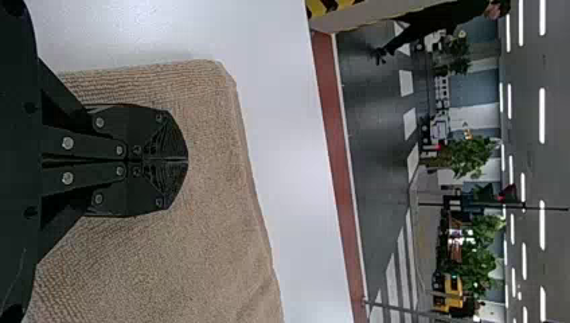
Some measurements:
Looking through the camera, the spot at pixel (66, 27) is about 18 cm away.
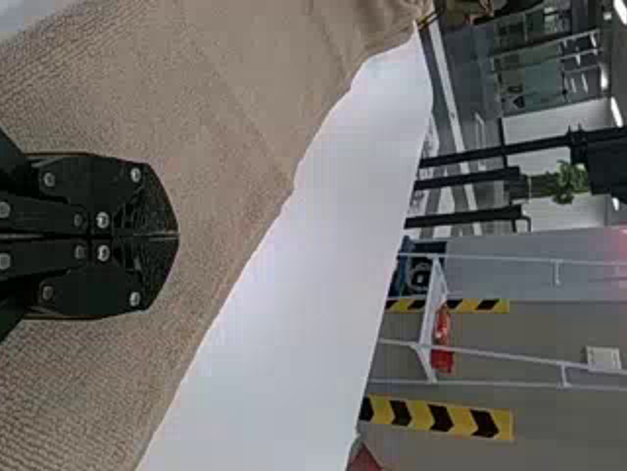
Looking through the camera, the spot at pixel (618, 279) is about 202 cm away.
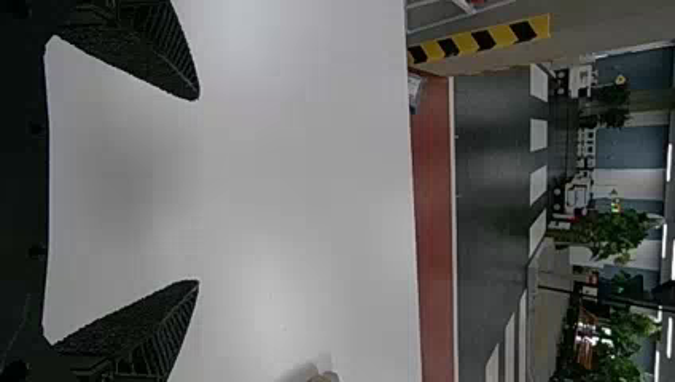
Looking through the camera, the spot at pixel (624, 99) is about 1134 cm away.
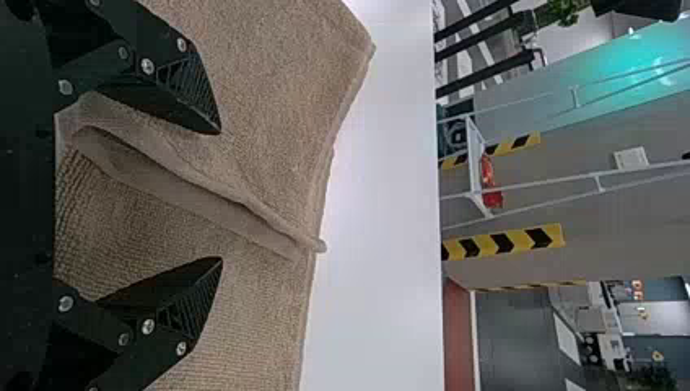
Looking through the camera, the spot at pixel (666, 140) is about 172 cm away.
